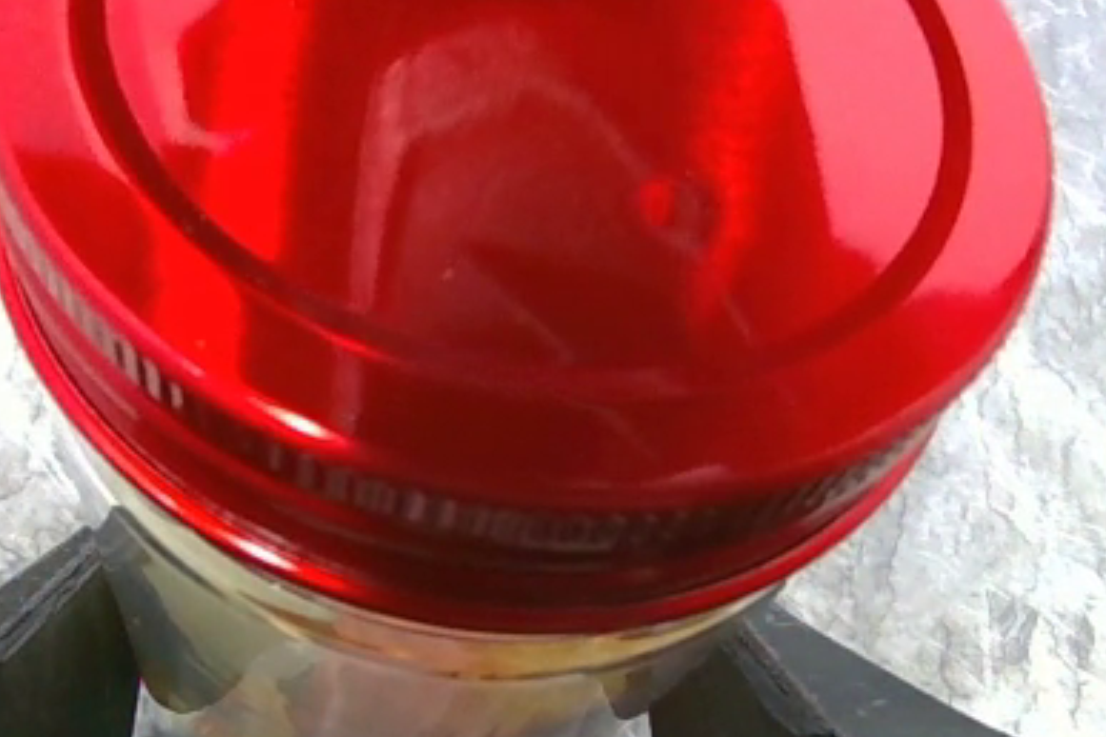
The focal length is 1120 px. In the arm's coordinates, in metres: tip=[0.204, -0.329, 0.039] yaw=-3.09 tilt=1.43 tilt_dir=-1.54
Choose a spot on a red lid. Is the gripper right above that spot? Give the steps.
Red lid: pixel (518, 292)
Where the gripper would land: (409, 548)
Offset right in the image ≈ -0.003 m
Offset up in the image ≈ -0.027 m (measured in the arm's xy plane; from this camera angle, the point appears above the landing spot)
Image right, in the arm's axes = (cos(yaw), sin(yaw)) = (cos(-3.09), sin(-3.09)) = (-0.999, -0.052)
Image up, in the arm's axes = (-sin(yaw), cos(yaw)) = (0.052, -0.999)
Move = offset right * image right + offset up * image up = -0.003 * (-0.999, -0.052) + (-0.027) * (0.052, -0.999) = (0.002, 0.027) m
New position = tip + move = (0.204, -0.329) + (0.002, 0.027) = (0.206, -0.302) m
Length of the move = sqrt(0.002^2 + 0.027^2) = 0.027 m
Lined up (within 0.02 m)? 0.027 >= 0.02, so no
